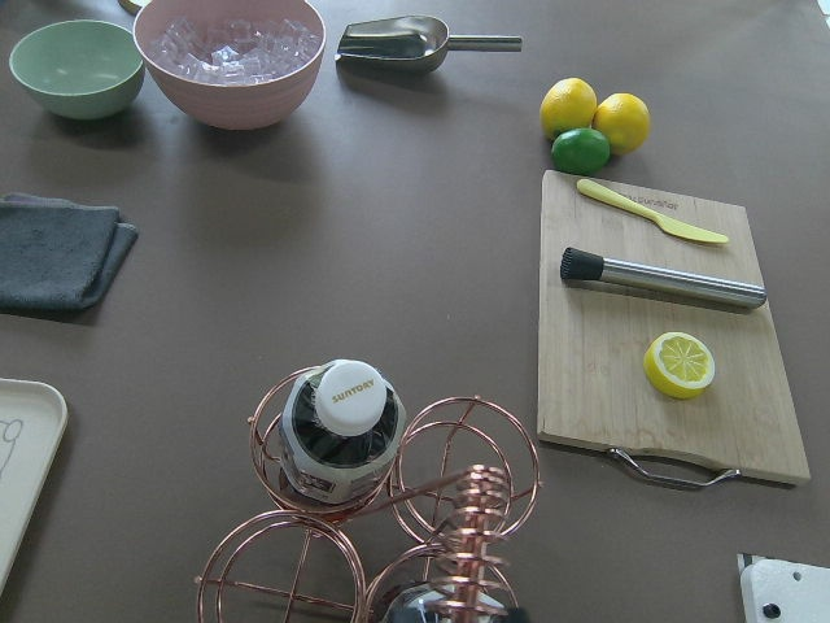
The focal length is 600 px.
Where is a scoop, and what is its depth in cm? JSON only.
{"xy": [413, 44], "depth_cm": 77.4}
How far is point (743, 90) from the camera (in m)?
0.858
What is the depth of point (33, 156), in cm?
62.8
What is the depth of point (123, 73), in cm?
69.2
